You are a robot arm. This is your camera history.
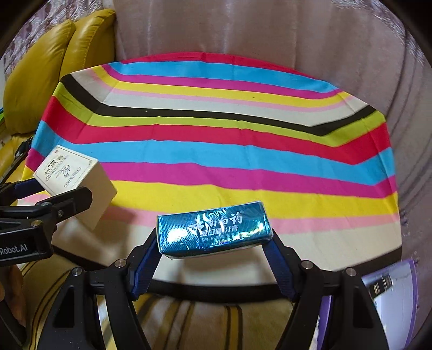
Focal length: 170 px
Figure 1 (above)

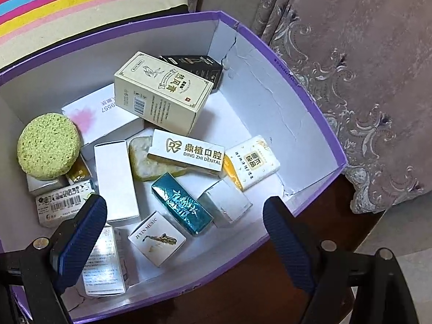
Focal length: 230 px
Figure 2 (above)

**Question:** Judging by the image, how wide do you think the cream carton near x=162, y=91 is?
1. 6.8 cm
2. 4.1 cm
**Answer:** 1

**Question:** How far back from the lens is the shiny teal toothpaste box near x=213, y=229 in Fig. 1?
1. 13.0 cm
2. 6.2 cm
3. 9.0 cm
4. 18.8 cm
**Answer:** 3

